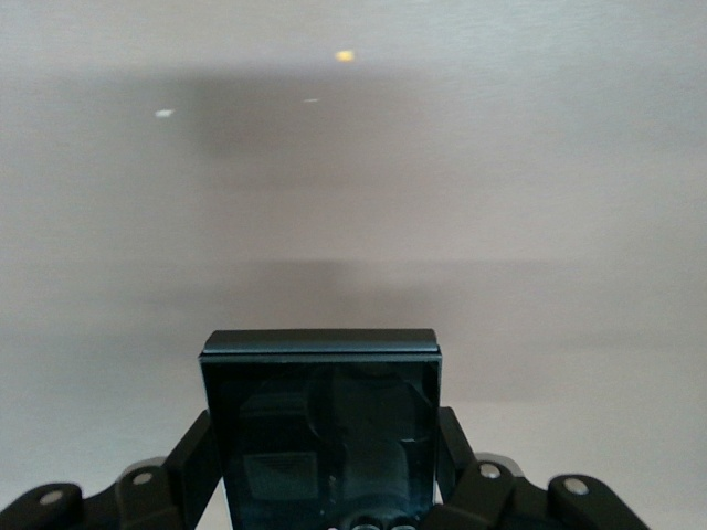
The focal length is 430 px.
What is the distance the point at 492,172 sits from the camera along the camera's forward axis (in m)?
0.189

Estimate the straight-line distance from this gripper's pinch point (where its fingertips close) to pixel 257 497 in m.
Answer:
0.035

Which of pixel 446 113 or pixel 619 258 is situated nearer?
pixel 446 113

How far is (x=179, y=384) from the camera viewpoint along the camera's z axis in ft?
0.802

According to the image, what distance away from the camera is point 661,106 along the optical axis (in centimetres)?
17.5

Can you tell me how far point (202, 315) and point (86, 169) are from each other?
0.087 m

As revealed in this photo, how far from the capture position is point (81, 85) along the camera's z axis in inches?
7.03

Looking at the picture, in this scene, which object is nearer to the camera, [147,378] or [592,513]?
[592,513]

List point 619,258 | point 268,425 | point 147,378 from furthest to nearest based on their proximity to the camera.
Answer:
point 147,378
point 619,258
point 268,425

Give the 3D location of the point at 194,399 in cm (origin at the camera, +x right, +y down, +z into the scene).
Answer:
(-9.4, 7.7, 24.9)

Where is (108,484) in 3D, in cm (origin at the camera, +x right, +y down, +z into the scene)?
(-16.5, 14.5, 28.2)

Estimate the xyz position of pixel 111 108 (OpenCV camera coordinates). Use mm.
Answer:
(-105, -68, 182)

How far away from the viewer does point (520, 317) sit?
21.8 centimetres

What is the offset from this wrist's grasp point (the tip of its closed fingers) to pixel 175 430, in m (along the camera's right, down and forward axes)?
(-0.100, 0.040, 0.096)

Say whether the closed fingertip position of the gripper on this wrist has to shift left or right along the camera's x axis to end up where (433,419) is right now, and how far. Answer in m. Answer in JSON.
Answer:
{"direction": "right", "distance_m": 0.036}

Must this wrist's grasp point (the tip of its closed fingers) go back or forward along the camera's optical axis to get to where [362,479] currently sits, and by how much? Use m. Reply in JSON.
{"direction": "back", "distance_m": 0.018}

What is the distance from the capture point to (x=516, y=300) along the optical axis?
215 mm

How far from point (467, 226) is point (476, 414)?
0.379 feet

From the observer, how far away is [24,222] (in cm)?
20.6

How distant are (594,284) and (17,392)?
0.329m

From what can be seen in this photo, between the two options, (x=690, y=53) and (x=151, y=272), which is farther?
(x=151, y=272)

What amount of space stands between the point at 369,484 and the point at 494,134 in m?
0.147

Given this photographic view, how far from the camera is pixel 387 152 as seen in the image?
18.7 cm

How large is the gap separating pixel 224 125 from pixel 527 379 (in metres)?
0.202

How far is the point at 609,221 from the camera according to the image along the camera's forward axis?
19.6 centimetres

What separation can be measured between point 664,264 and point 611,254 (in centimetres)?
2.7

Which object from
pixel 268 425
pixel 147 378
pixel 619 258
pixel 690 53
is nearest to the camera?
pixel 268 425
